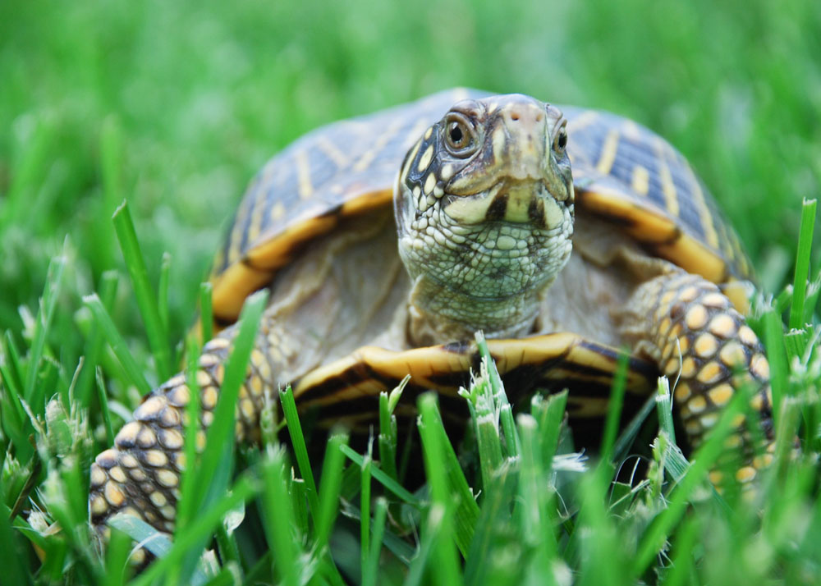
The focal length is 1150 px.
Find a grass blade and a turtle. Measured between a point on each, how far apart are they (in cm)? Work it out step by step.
Grass blade: at (142, 290), depth ≈ 19.1 cm
Turtle: at (464, 271), depth ≈ 18.2 cm
Difference in the image plane ≈ 5.3 cm
Depth difference = 19.1 − 18.2 = 0.9 cm
Total distance = √(difference in the image plane² + depth difference²) = √(5.3² + 0.9²) = 5.4 cm
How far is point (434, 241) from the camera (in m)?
0.18
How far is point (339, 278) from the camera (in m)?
0.22
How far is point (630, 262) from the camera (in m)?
0.21
